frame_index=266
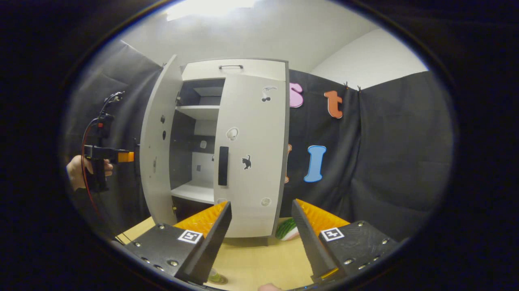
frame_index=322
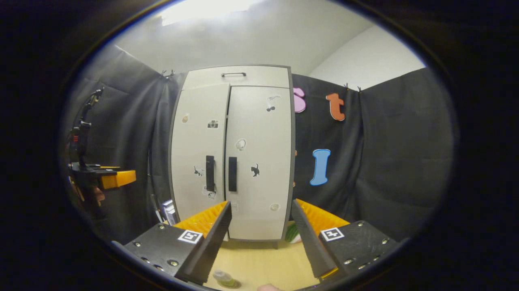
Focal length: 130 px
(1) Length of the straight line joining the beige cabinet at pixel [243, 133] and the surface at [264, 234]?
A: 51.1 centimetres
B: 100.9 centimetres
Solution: A
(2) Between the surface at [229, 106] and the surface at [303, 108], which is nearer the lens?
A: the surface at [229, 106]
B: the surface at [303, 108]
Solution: A
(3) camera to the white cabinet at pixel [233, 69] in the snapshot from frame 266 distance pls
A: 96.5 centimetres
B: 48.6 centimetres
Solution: B
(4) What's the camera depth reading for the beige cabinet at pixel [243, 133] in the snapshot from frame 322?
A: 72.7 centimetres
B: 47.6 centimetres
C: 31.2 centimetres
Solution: B
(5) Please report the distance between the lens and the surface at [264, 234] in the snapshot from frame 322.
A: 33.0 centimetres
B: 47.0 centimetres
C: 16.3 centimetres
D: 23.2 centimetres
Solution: B
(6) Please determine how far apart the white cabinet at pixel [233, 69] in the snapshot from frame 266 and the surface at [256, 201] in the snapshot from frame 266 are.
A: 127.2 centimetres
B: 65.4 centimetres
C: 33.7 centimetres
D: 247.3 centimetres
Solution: B
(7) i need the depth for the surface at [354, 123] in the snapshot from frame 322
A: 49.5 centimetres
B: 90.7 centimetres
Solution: B
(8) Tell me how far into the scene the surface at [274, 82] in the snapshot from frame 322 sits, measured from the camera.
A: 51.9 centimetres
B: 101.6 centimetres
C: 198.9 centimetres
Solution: A
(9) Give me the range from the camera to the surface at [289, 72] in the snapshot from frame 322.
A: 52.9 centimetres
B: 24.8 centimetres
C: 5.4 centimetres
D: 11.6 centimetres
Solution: A
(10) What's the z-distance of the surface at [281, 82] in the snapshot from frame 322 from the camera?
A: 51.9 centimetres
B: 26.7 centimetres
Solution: A
